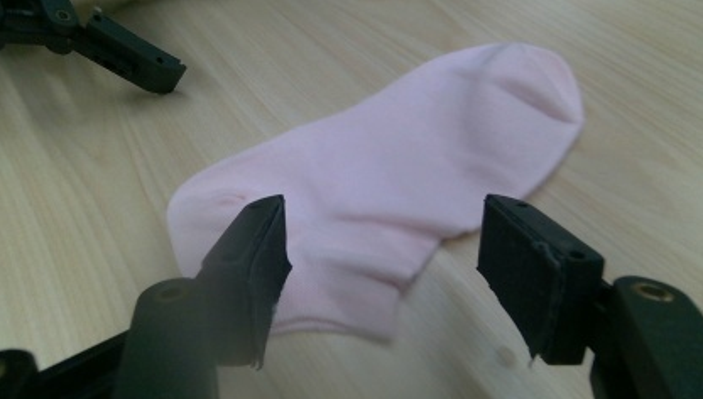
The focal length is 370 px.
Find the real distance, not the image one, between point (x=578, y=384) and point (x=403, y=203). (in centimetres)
8.2 cm

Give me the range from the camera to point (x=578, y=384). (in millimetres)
111 mm

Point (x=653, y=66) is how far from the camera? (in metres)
0.177 m

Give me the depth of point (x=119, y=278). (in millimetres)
139 mm

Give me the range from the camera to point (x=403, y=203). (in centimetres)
14.7 cm

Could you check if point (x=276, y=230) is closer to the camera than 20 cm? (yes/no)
yes

